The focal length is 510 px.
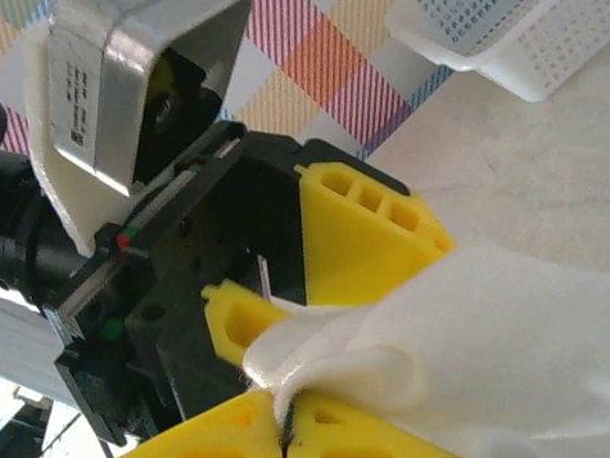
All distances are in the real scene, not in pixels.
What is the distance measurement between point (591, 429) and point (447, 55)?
43.6cm

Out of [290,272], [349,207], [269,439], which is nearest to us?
[269,439]

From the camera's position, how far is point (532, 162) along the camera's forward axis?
478 mm

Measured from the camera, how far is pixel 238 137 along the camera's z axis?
180 mm

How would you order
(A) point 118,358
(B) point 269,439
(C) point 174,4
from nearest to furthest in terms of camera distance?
(B) point 269,439 < (C) point 174,4 < (A) point 118,358

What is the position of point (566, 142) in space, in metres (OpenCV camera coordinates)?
(0.234, -0.078, 0.463)

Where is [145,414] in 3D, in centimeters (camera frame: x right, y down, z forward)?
(-4.6, 5.3, 14.2)

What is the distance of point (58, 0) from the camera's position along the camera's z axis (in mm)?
97

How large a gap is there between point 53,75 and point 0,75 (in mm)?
552

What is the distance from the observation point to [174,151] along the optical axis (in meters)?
0.14

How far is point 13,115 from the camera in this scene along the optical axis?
579 mm

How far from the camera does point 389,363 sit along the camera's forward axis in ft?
0.28

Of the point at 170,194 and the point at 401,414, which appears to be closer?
the point at 401,414

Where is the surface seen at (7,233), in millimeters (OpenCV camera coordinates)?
(-102, 2, 166)

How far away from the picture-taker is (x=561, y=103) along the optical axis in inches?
19.38

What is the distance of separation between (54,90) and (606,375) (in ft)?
0.42

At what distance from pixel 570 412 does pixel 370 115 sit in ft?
2.15

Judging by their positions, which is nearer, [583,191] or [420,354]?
[420,354]

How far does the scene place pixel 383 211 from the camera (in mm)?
160

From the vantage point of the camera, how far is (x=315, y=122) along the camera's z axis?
27.99 inches

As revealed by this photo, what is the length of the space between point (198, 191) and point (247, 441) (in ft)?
0.29

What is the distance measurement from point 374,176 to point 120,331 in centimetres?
9.3

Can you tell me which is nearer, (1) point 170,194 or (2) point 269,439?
(2) point 269,439
